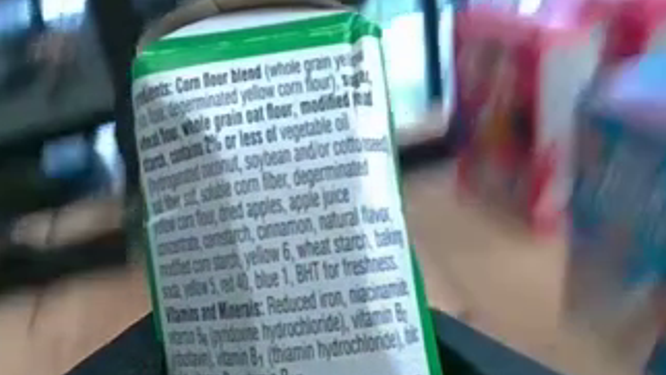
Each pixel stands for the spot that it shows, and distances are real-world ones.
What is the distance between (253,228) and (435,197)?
400 millimetres

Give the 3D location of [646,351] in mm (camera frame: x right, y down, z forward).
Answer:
(131, 70, 300)

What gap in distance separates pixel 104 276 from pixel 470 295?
0.471 metres

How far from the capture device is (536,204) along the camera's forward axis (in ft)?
1.316

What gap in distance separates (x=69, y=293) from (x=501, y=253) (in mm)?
486

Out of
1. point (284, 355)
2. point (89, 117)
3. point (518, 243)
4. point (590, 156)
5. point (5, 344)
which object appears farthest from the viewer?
point (89, 117)

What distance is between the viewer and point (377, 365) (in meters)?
0.080

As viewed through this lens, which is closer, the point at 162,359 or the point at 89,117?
the point at 162,359

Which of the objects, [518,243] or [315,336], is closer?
[315,336]

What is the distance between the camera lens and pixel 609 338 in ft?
1.052

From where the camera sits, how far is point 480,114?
0.411 m

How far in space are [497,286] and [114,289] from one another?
1.479ft

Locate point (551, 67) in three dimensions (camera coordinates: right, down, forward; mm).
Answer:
(109, -61, 364)

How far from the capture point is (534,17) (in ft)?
1.222

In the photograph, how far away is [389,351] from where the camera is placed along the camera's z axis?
0.080m

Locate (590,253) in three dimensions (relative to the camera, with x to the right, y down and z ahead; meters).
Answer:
(0.113, 0.030, 0.317)

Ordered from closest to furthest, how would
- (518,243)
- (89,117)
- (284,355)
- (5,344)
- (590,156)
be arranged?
(284,355) → (590,156) → (518,243) → (5,344) → (89,117)

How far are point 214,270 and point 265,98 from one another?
0.022m

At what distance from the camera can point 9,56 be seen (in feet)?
4.419

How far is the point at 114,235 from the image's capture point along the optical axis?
29.74 inches

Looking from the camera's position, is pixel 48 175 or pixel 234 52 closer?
pixel 234 52

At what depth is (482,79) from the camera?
1.312 ft
